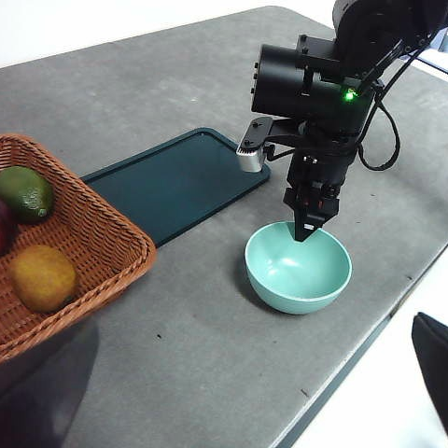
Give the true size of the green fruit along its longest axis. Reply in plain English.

The longest side of the green fruit is approximately 7.4 cm.

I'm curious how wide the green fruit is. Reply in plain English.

To fit around the green fruit, the fingers should spread 4.7 cm.

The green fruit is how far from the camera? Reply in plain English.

The range from the camera to the green fruit is 48.1 cm.

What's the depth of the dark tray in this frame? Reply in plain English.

The image puts the dark tray at a depth of 61.2 cm.

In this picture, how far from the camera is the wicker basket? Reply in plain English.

From the look of it, the wicker basket is 48.7 cm from the camera.

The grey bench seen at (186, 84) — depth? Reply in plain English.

The distance from the camera to the grey bench comes out to 82.4 cm.

